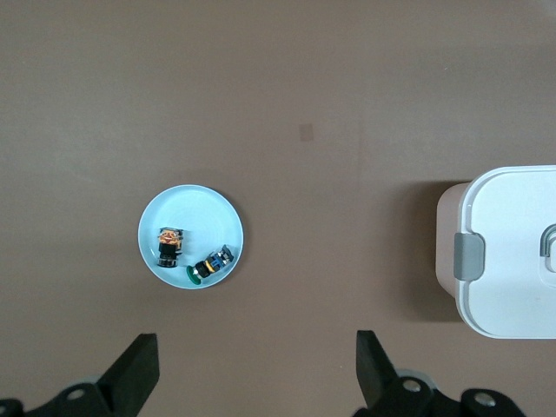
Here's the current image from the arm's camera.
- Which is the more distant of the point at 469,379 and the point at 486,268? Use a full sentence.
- Checking the point at 469,379 against the point at 486,268, the farther from the camera turns out to be the point at 469,379.
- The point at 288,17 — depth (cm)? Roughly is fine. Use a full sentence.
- Along the camera's viewing axis, the point at 288,17 is 57 centimetres out.
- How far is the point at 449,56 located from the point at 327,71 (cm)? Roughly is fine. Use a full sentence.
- In the real scene, the point at 449,56 and the point at 327,71 are separated by 21 centimetres, point to point.
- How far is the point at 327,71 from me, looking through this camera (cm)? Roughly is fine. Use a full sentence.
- The camera's distance to the point at 327,71 comes out to 58 centimetres.
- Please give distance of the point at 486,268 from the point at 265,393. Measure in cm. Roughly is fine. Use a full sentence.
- The vector from the point at 486,268 to the point at 265,393 has a length of 44 centimetres.
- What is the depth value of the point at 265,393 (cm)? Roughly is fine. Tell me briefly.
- The camera depth at the point at 265,393 is 63 centimetres.
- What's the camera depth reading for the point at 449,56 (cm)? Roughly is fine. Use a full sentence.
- The range from the camera to the point at 449,56 is 57 centimetres.
